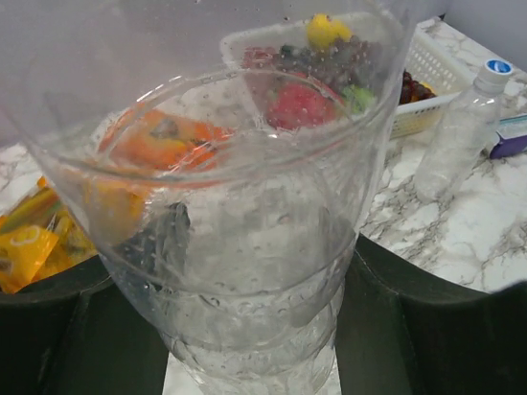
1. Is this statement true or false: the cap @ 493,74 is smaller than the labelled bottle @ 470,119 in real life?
true
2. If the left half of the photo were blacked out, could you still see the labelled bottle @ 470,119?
yes
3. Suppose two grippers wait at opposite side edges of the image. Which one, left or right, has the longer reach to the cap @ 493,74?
left
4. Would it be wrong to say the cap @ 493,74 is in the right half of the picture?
no
